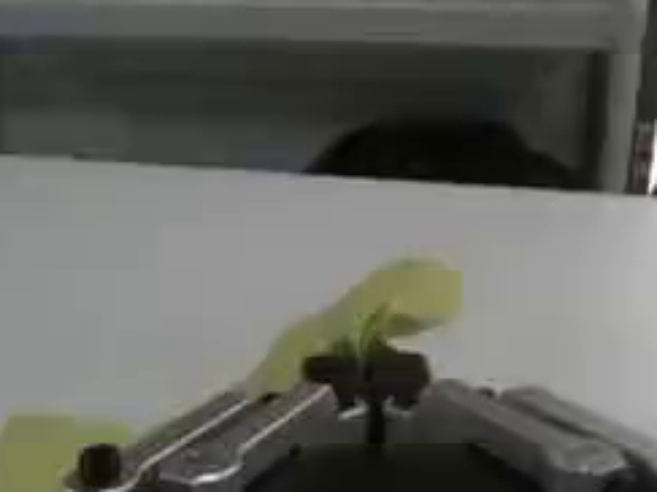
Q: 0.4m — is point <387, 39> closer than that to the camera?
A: no
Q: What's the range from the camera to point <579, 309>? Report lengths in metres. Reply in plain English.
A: In this image, the depth of point <579, 309> is roughly 0.307m.
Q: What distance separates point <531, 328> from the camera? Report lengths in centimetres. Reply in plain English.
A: From where the picture was taken, point <531, 328> is about 29.9cm away.
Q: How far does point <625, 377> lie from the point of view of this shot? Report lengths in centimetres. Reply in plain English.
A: The depth of point <625, 377> is 27.7cm.
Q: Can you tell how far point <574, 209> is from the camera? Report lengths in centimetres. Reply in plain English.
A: Looking through the camera, point <574, 209> is about 36.8cm away.
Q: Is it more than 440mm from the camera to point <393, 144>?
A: yes
